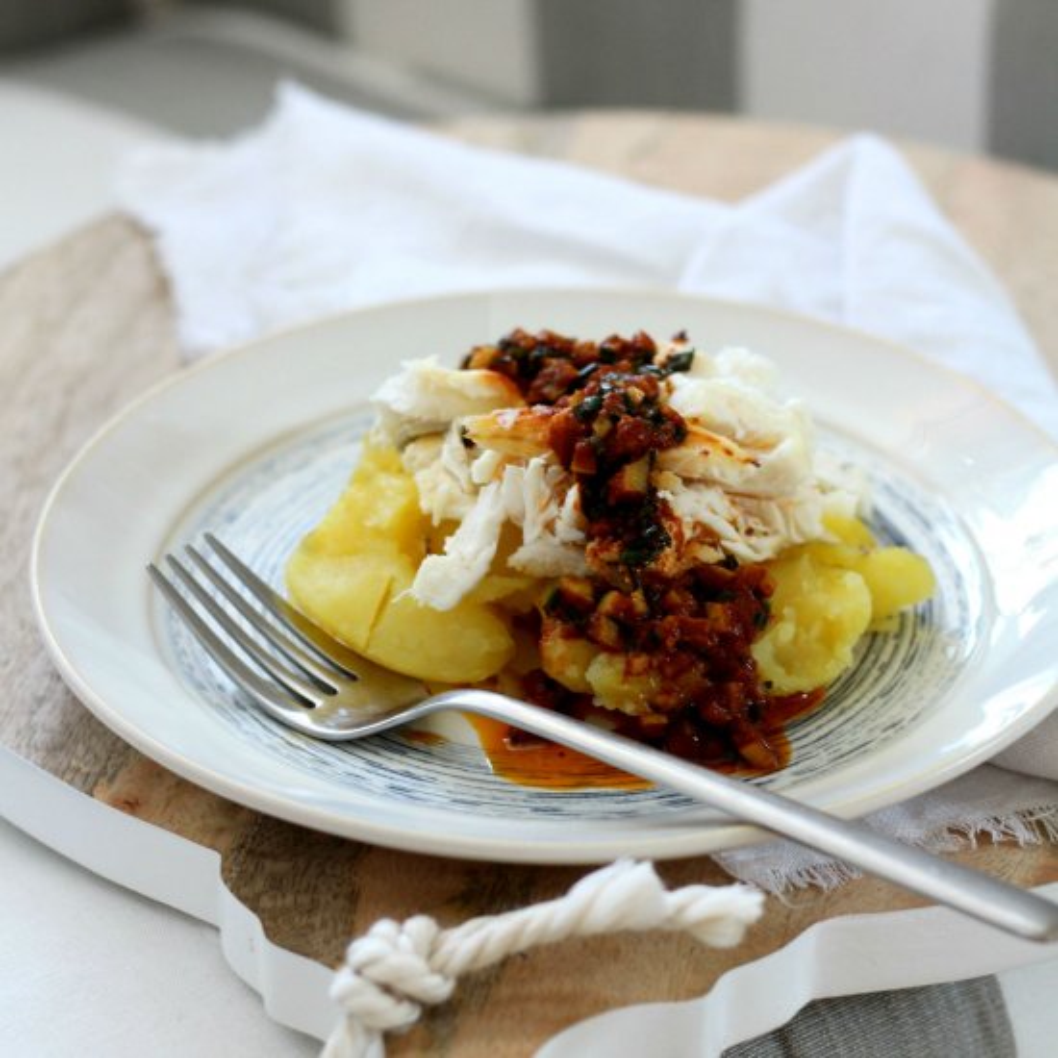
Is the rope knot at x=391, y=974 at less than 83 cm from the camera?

yes

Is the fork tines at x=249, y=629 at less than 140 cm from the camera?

yes

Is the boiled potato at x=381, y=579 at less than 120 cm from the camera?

yes

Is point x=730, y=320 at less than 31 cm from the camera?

no

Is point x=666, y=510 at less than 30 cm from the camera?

no

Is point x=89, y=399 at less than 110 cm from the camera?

yes

